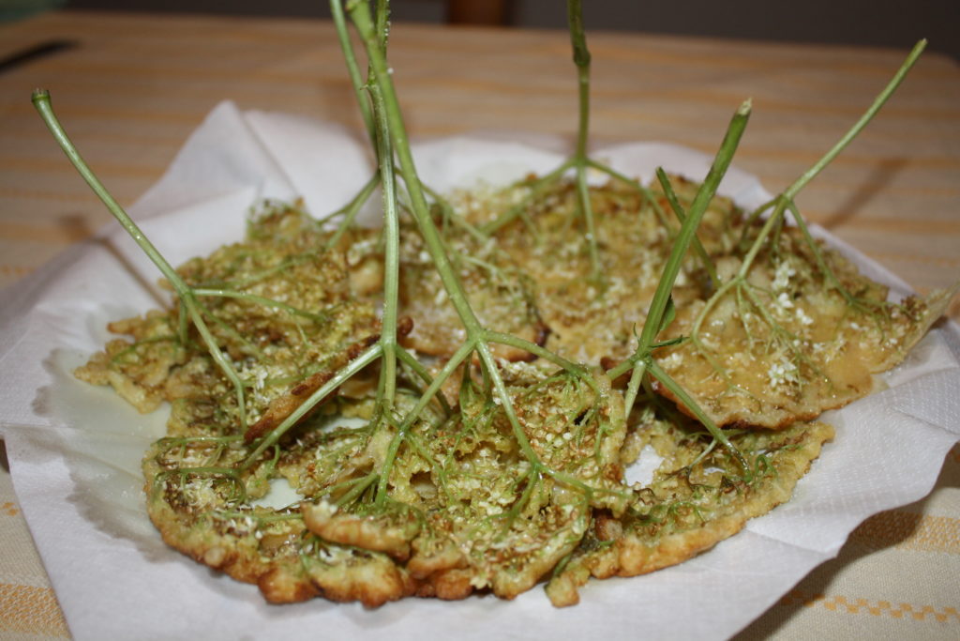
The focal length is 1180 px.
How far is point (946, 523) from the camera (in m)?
0.33
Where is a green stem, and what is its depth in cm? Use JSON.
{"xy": [144, 245], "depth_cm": 33.0}
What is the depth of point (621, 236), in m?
0.43
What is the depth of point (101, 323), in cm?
38.6
